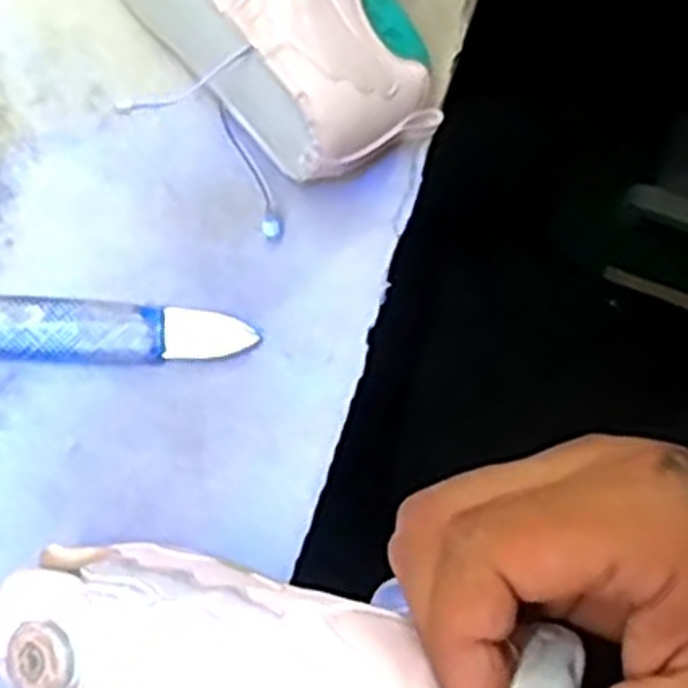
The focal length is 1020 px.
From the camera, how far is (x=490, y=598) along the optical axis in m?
0.245

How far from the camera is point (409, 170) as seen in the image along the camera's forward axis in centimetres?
48.5

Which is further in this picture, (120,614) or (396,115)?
(396,115)

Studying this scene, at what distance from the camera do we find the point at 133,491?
443 mm

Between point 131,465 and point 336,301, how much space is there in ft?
0.389

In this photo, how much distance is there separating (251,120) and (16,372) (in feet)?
0.511

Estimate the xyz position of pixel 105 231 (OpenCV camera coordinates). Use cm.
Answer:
(-11.2, -5.3, 46.9)

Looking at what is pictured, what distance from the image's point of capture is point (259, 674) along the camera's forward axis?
29.3cm

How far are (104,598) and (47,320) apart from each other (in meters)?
0.166

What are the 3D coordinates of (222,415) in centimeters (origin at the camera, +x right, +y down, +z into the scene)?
(-5.5, 3.2, 45.2)

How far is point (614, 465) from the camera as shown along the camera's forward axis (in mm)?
256

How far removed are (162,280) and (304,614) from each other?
21.3cm

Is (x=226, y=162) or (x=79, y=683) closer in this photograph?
(x=79, y=683)

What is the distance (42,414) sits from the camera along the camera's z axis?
44.7 centimetres

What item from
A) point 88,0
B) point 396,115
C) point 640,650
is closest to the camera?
point 640,650

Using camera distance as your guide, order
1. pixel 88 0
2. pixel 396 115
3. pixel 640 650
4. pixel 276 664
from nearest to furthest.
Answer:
1. pixel 640 650
2. pixel 276 664
3. pixel 396 115
4. pixel 88 0

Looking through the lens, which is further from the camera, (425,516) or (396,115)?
(396,115)

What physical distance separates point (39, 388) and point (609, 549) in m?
0.287

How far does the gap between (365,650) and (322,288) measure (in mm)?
222

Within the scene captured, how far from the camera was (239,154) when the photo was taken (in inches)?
18.53

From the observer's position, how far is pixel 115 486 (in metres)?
0.443

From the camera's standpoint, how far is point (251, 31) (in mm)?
420

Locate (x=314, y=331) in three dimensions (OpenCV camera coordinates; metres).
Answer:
(-0.014, -0.006, 0.465)
